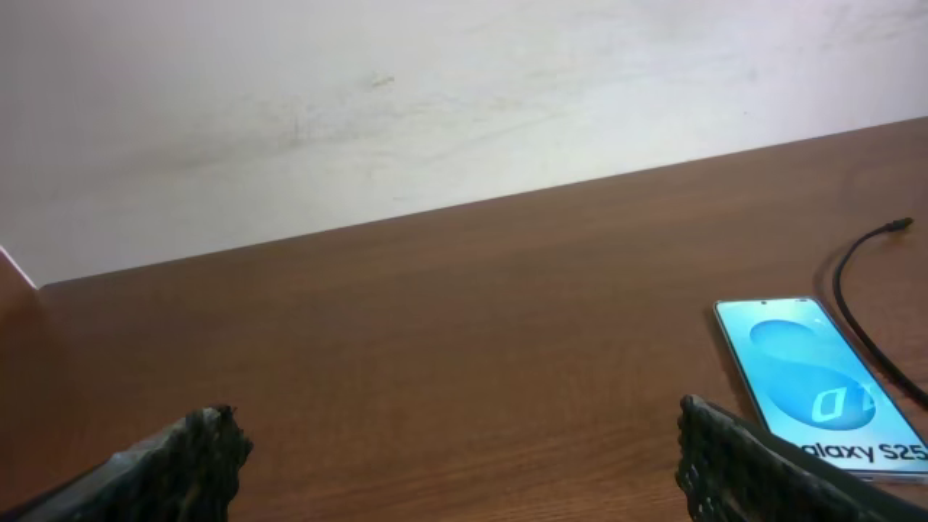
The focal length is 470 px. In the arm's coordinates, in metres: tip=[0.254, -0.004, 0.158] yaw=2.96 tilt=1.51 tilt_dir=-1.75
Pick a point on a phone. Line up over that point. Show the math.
Phone: at (821, 384)
Where the gripper would land: below the picture
Error right in the picture ≈ 0.192 m
Error up in the picture ≈ 0.141 m
Picture right, in the arm's axes = (cos(yaw), sin(yaw)) = (cos(2.96), sin(2.96)) = (-0.984, 0.181)
Picture up, in the arm's axes = (-sin(yaw), cos(yaw)) = (-0.181, -0.984)
Move = error right × picture right + error up × picture up = 0.192 × (-0.984, 0.181) + 0.141 × (-0.181, -0.984) = (-0.214, -0.104) m
Goal = tip + move = (0.254, -0.004) + (-0.214, -0.104) = (0.040, -0.108) m
Length of the move = √((-0.214)² + (-0.104)²) = 0.238 m
Already lined up (within 0.02 m)? 0.238 ≥ 0.02, so no
